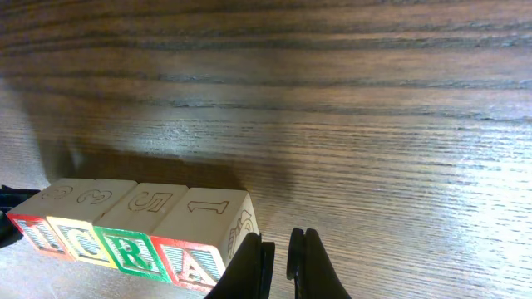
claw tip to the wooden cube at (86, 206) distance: 8.6 cm
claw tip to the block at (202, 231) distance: 2.3 cm
